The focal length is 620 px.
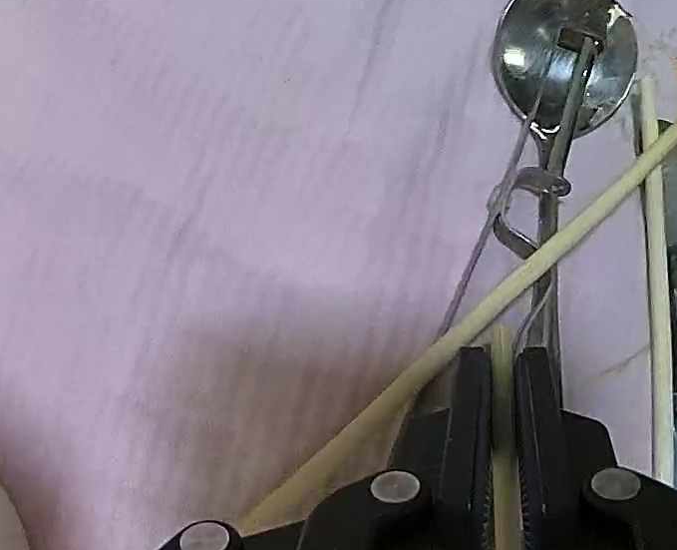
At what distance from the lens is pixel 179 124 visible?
0.144 meters

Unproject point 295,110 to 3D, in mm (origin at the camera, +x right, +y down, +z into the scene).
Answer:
(-12, -40, 149)

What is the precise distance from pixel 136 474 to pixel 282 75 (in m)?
0.101

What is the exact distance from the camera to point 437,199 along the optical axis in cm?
14.6

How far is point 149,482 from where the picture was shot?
12.1 centimetres

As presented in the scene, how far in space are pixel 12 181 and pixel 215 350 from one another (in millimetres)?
67

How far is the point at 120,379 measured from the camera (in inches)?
4.98

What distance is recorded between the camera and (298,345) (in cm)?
13.2

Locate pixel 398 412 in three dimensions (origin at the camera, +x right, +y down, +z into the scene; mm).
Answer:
(12, 29, 129)

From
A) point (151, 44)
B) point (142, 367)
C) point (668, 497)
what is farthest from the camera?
point (151, 44)

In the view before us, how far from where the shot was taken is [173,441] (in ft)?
0.406

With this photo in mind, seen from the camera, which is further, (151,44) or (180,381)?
(151,44)

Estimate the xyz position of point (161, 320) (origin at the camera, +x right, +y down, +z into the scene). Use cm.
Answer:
(-3.9, 1.0, 13.1)

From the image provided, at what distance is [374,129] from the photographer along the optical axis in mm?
150

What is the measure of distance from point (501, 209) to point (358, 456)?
6.9 cm

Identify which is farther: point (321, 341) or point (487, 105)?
point (487, 105)

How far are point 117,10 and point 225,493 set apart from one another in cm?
12.4

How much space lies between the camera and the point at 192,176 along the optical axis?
0.463 ft

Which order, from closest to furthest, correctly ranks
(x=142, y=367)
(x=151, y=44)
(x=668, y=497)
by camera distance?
1. (x=668, y=497)
2. (x=142, y=367)
3. (x=151, y=44)

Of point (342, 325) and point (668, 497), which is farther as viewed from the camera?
point (342, 325)

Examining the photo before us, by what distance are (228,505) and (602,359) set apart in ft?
0.300

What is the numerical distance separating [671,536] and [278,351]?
0.289ft

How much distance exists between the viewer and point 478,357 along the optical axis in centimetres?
11.5
